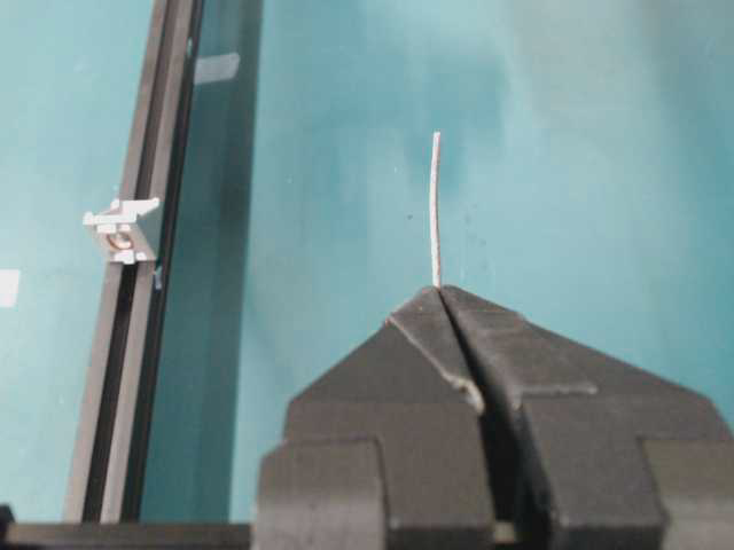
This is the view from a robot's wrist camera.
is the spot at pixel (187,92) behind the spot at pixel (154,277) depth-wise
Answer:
yes
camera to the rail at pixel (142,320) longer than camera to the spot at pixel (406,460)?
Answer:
yes
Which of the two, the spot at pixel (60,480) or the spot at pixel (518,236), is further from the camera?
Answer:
the spot at pixel (518,236)
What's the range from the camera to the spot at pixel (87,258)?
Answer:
~33.7 cm
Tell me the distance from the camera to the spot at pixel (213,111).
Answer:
~37.9 cm
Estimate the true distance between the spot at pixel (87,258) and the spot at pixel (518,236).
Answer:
~19.5 cm
